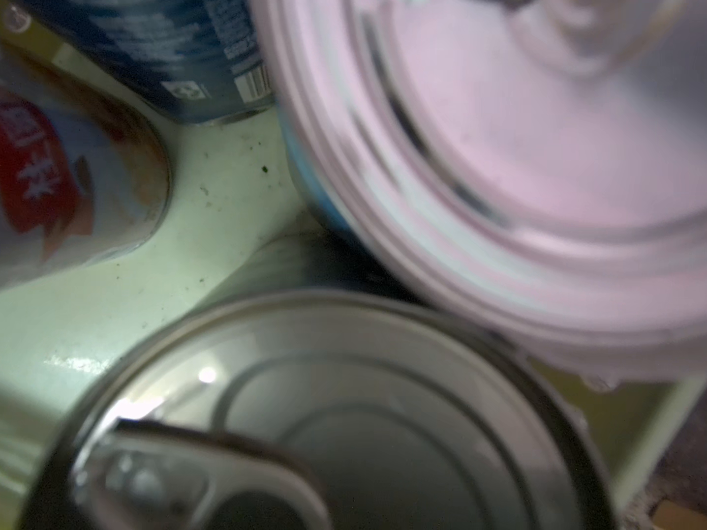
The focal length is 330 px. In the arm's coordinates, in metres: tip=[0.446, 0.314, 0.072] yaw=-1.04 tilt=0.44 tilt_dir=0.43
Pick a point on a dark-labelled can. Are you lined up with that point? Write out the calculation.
Dark-labelled can: pixel (145, 4)
Spot straight below the gripper: (302, 351)
Gap right in the image ≈ -0.032 m
Gap up in the image ≈ 0.090 m
Image right, in the arm's axes = (cos(yaw), sin(yaw)) = (cos(-1.04), sin(-1.04)) = (0.506, -0.862)
Image up, in the arm's axes = (-sin(yaw), cos(yaw)) = (0.862, 0.506)
Move = gap right × image right + gap up × image up = -0.032 × (0.506, -0.862) + 0.090 × (0.862, 0.506) = (0.061, 0.073) m
New position = tip + move = (0.446, 0.314) + (0.061, 0.073) = (0.507, 0.387) m
Length of the move = √(0.061² + 0.073²) = 0.095 m
Lined up (within 0.02 m)? 0.095 ≥ 0.02, so no
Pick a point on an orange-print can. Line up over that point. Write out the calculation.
Orange-print can: pixel (4, 176)
Spot straight below the gripper: (302, 351)
Gap right in the image ≈ -0.058 m
Gap up in the image ≈ 0.061 m
Image right, in the arm's axes = (cos(yaw), sin(yaw)) = (cos(-1.04), sin(-1.04)) = (0.506, -0.862)
Image up, in the arm's axes = (-sin(yaw), cos(yaw)) = (0.862, 0.506)
Move = gap right × image right + gap up × image up = -0.058 × (0.506, -0.862) + 0.061 × (0.862, 0.506) = (0.023, 0.081) m
New position = tip + move = (0.446, 0.314) + (0.023, 0.081) = (0.469, 0.395) m
Length of the move = √(0.023² + 0.081²) = 0.084 m
Already lined up (within 0.02 m)? 0.084 ≥ 0.02, so no
